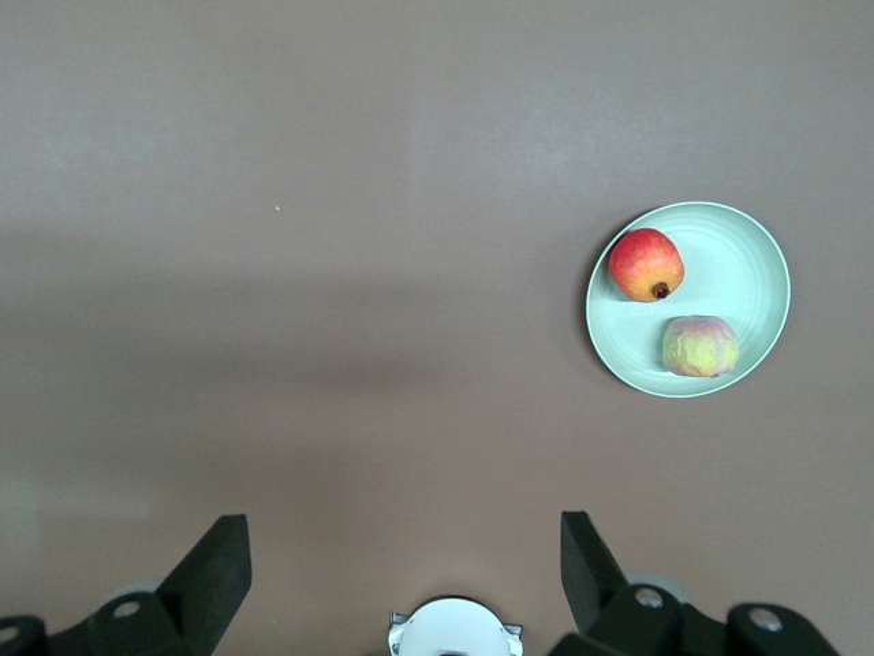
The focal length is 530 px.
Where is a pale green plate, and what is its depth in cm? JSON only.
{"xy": [735, 280], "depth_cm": 60.0}
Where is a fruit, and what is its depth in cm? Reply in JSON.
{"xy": [645, 265], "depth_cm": 54.8}
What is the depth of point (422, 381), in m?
0.659
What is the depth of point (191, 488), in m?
0.722
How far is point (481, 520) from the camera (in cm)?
69.7
